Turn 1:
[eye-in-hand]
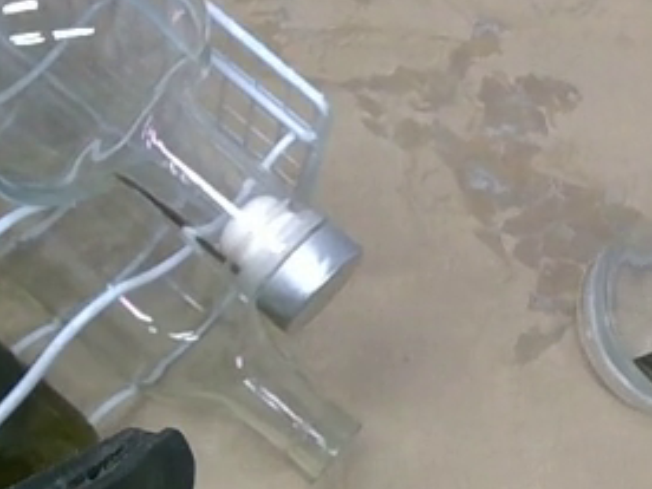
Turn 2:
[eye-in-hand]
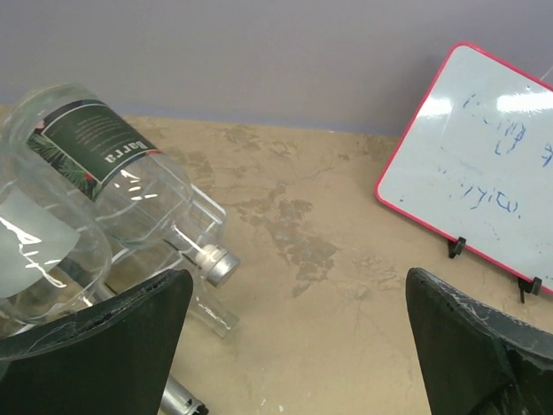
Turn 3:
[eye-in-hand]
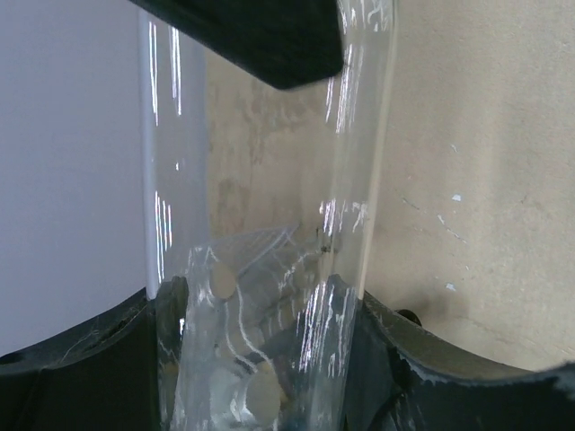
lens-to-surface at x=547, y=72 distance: 24 centimetres
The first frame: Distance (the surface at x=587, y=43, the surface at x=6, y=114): 37 centimetres
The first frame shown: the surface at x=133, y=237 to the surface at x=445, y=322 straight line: 15 centimetres
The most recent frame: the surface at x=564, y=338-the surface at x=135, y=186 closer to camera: the surface at x=564, y=338
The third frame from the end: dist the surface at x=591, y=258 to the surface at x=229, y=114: 24 centimetres
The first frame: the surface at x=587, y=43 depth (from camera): 57 centimetres
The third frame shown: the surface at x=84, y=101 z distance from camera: 55 centimetres
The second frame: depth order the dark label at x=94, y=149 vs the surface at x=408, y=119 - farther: the surface at x=408, y=119
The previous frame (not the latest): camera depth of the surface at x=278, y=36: 59 centimetres
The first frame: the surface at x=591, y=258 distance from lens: 50 centimetres
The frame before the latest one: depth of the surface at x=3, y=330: 37 centimetres
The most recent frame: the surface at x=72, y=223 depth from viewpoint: 57 centimetres
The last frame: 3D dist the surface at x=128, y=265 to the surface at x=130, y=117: 24 centimetres
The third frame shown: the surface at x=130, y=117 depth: 59 centimetres
